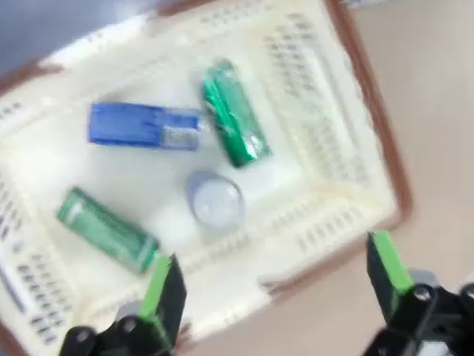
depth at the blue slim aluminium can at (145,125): 38.1 cm.
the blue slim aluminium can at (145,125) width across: 4.8 cm.
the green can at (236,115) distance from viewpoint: 40.4 cm.
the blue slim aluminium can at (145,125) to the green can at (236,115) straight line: 10.7 cm.
